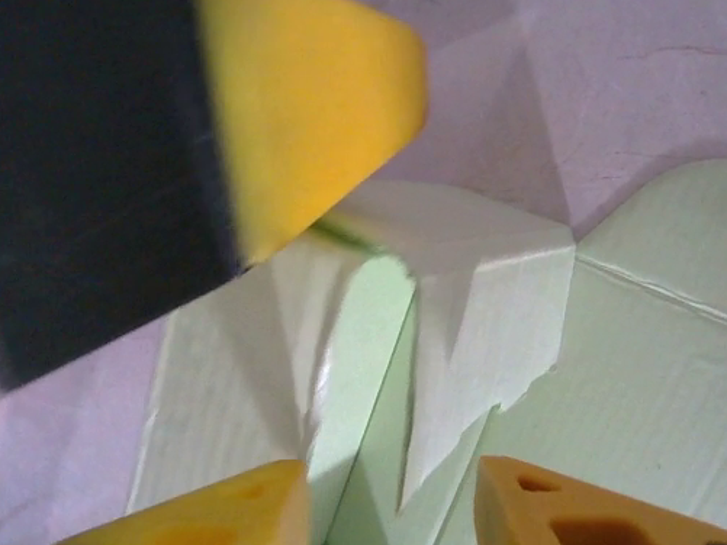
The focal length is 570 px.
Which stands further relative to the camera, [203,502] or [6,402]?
[6,402]

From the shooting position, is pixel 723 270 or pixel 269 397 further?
pixel 723 270

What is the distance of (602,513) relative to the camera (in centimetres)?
7.0

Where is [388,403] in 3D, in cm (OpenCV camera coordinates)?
(0.9, 4.6, 19.9)

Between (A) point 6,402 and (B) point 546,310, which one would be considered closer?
(B) point 546,310

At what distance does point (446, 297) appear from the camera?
0.311ft

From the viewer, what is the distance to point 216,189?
6.4 cm

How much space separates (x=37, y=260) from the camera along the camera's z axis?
63 millimetres

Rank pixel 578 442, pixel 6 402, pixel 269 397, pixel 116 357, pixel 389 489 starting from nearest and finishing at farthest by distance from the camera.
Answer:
pixel 269 397
pixel 578 442
pixel 389 489
pixel 116 357
pixel 6 402

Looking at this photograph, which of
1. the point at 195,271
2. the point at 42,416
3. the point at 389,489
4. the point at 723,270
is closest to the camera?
the point at 195,271

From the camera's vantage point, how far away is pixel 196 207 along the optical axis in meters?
0.064

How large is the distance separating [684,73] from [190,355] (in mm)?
136

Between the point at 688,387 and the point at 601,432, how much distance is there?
0.027 metres

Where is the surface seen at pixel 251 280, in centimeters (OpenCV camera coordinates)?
(-1.8, 0.1, 9.4)

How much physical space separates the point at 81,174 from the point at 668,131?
0.140 m

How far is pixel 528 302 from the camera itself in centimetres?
14.0

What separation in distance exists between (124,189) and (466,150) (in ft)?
0.429

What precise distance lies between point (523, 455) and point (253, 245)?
0.137m

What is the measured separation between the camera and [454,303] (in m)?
0.099

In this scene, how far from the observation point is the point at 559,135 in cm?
16.0

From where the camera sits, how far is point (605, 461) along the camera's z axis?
16.1 cm

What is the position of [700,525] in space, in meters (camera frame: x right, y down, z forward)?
(0.040, 0.030, 0.066)

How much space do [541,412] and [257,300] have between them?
110mm
